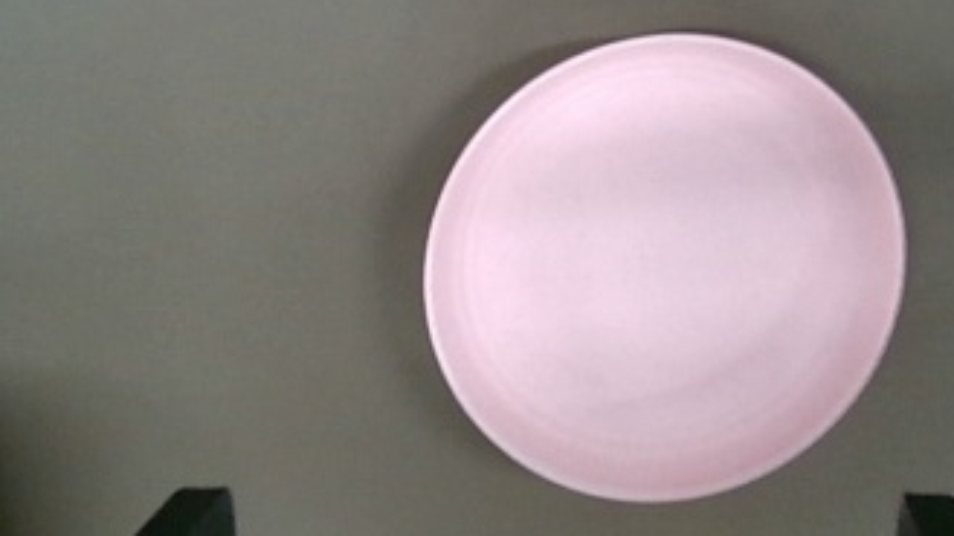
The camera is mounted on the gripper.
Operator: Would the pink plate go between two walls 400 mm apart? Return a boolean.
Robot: true
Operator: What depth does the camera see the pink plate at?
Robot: 479 mm, roughly.
